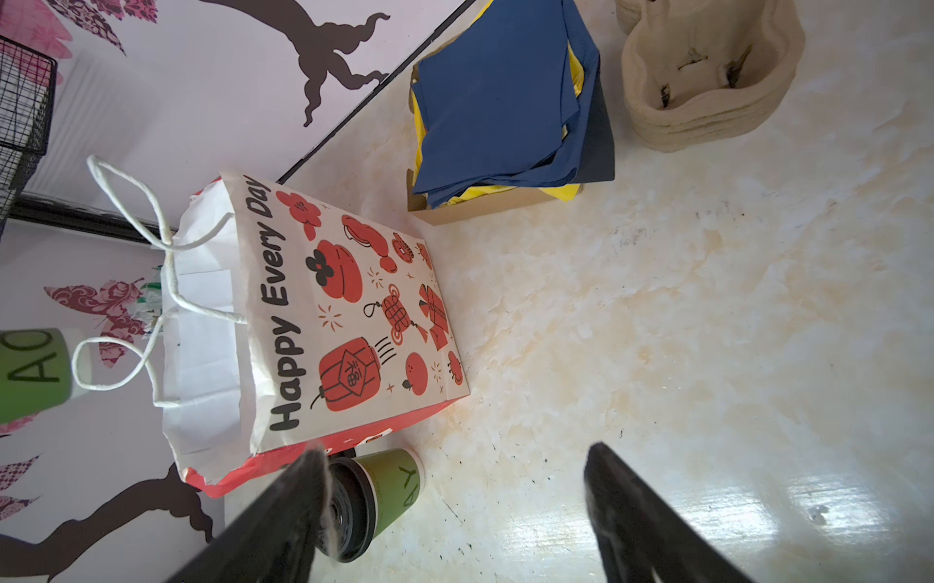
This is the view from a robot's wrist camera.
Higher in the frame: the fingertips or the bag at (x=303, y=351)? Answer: The bag at (x=303, y=351) is higher in the frame.
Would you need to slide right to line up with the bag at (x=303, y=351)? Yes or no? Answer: no
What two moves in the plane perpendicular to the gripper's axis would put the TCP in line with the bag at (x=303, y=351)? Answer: Go 3.9 in left and 2.1 in down.
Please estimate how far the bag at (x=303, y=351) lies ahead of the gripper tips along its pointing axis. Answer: The bag at (x=303, y=351): 4.5 in.
